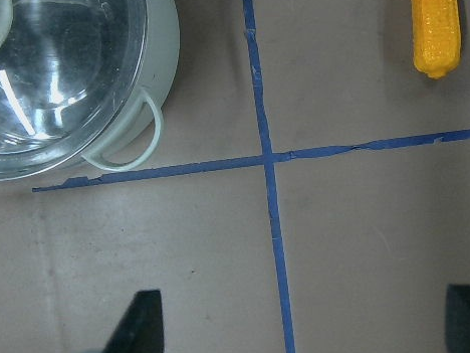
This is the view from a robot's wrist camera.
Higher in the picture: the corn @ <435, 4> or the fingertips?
The corn @ <435, 4>.

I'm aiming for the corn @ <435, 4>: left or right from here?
Right.

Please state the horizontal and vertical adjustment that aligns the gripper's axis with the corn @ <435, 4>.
14.6 cm right / 14.3 cm up.

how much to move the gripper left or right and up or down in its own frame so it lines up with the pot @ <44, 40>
18.9 cm left / 10.4 cm up.

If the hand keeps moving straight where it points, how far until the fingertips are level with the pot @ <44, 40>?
~22.4 cm.

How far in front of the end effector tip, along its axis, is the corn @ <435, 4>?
~29.6 cm.

